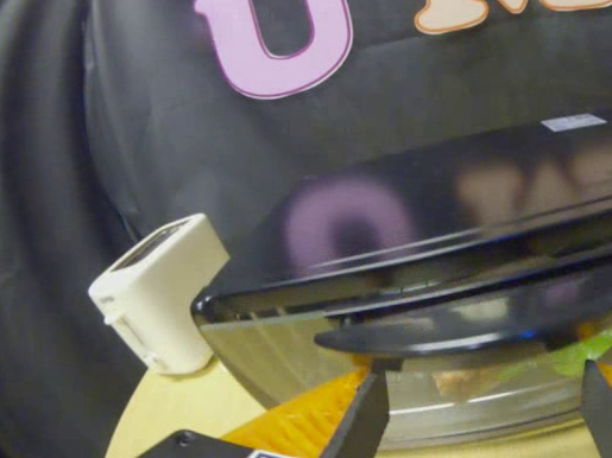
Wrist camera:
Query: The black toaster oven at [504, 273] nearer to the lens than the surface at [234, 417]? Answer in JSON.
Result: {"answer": true}
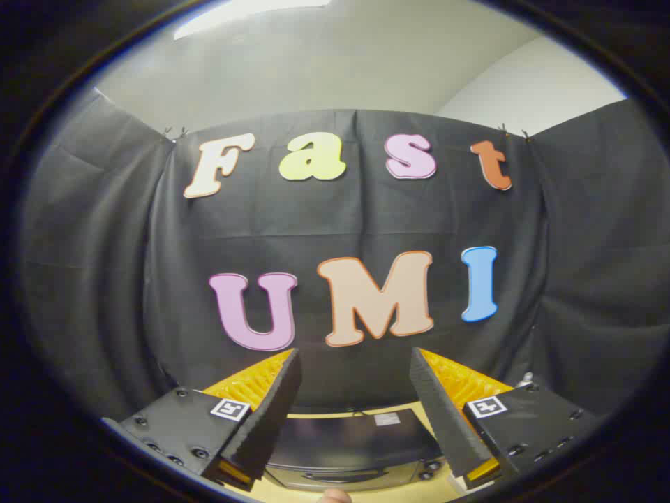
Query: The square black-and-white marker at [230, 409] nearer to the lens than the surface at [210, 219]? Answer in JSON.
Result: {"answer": true}
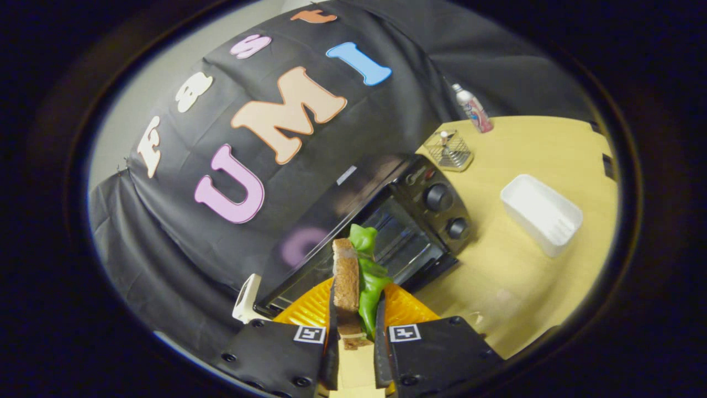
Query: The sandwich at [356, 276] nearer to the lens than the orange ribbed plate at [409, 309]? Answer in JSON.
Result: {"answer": false}
